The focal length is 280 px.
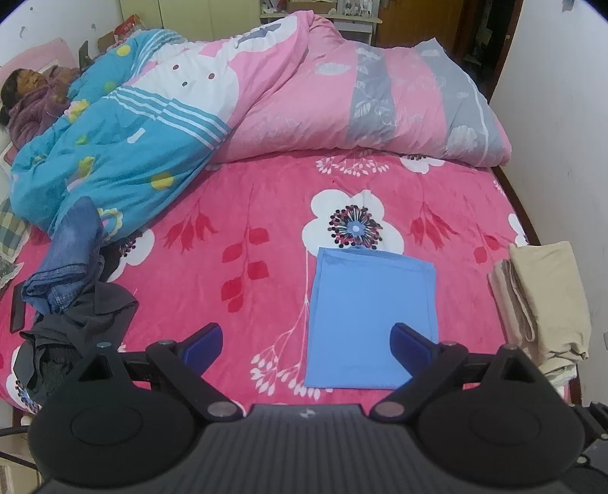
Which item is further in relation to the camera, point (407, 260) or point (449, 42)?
point (449, 42)

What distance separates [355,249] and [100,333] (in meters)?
0.554

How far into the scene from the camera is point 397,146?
71.7cm

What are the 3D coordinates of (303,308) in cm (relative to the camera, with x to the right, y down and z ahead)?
(-0.6, 9.0, 52.6)

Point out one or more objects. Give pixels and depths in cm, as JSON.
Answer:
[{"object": "blue quilt", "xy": [114, 144], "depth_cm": 57.9}, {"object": "rolled pink-and-grey quilt", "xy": [361, 95], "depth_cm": 66.0}]

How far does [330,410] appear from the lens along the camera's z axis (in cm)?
6.2

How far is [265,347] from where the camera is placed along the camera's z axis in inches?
19.08

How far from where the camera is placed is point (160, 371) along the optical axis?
0.075 meters

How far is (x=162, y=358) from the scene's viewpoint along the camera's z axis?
0.082 meters

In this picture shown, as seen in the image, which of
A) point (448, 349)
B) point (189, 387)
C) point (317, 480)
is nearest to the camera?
point (317, 480)

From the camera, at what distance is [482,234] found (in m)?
0.626

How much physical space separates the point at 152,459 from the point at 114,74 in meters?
1.078

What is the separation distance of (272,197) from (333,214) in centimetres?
15.0

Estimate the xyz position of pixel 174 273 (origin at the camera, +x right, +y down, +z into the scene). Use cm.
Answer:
(-28.1, 2.8, 56.6)

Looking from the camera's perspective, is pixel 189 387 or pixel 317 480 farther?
pixel 189 387

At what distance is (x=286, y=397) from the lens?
1.424 feet

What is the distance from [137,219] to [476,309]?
30.90 inches

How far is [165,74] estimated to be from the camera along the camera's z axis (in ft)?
1.989
